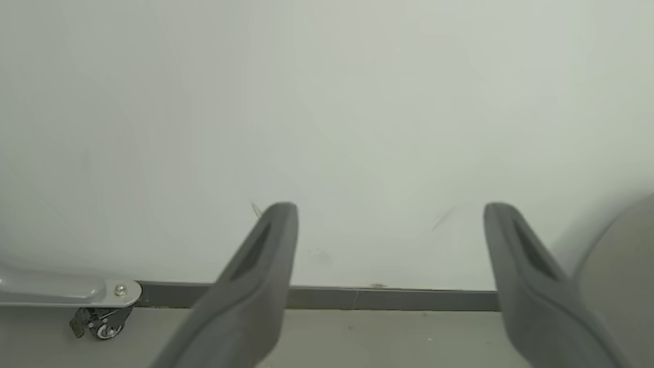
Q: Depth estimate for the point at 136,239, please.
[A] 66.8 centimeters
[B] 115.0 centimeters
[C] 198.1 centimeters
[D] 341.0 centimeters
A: [A]
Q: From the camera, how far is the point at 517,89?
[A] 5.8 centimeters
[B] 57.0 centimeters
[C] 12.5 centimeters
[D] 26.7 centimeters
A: [B]
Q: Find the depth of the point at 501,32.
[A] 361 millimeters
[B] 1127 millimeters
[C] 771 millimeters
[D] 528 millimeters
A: [D]
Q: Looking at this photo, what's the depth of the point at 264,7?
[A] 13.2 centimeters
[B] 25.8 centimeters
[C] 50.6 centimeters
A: [C]
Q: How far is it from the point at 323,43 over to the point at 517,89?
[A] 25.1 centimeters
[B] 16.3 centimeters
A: [A]
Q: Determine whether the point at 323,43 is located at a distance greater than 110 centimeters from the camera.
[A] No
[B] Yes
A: [A]
